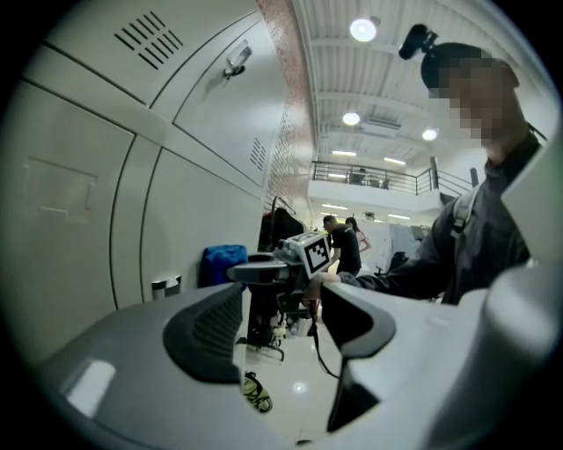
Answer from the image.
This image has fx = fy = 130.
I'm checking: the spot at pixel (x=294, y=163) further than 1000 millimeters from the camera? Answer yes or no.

yes

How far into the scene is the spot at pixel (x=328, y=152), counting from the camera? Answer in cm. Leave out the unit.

515.8

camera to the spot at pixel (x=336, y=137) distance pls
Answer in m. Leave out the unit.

4.569

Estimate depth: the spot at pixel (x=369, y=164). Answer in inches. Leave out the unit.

188.4

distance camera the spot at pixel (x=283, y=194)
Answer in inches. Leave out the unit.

79.7

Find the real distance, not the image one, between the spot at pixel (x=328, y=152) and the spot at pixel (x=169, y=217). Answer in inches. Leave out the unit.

245.2

